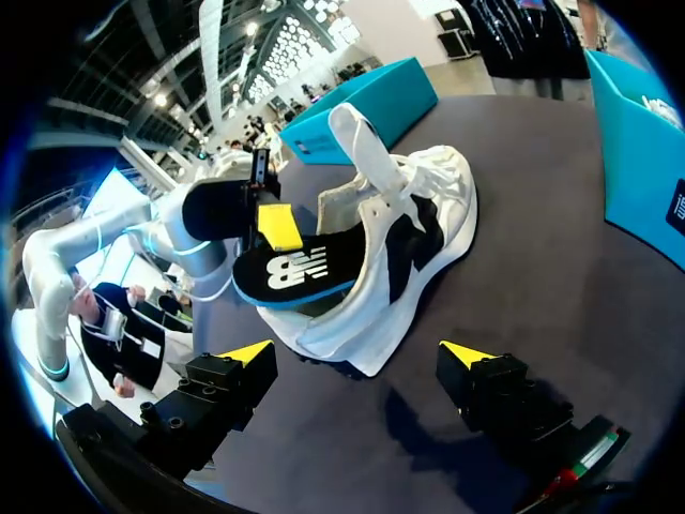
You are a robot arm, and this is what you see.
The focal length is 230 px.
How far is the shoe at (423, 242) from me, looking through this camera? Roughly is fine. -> About 19 centimetres
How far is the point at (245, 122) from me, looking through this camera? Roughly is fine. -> About 516 centimetres
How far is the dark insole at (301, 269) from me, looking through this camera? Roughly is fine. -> About 14 centimetres
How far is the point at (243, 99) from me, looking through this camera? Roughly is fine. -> About 498 centimetres
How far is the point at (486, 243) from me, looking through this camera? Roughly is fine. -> About 21 centimetres
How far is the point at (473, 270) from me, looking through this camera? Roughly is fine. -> About 20 centimetres
